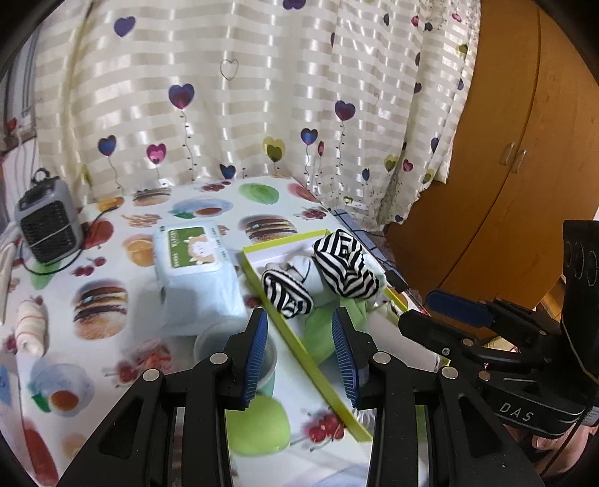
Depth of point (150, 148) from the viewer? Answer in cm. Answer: 39.4 centimeters, roughly.
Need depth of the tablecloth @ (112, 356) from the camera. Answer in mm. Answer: Somewhere near 175 millimeters.
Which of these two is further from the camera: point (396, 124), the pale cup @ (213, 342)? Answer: Point (396, 124) is the more distant one.
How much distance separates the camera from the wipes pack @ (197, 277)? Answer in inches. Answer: Depth: 8.4 inches.
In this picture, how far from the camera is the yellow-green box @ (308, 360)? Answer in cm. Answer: About 21.2 centimeters from the camera.
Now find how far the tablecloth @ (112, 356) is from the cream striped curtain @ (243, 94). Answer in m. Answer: roughly 0.546 meters
